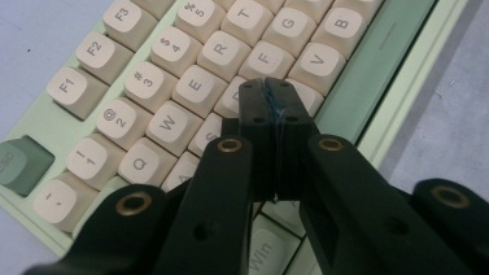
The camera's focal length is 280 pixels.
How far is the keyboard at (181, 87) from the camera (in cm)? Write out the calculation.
Physical size: about 20.4 cm
Edge pixels: (6, 137), (461, 9)
Apparent size = sqrt((461 - 6)^2 + (137 - 9)^2) = 473 px
Distance = focal length * physical size / apparent size = 280 * 20.4 / 473 = 12.1 cm
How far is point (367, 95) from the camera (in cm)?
10.5
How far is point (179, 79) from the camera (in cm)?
11.5
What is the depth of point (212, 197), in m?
0.06
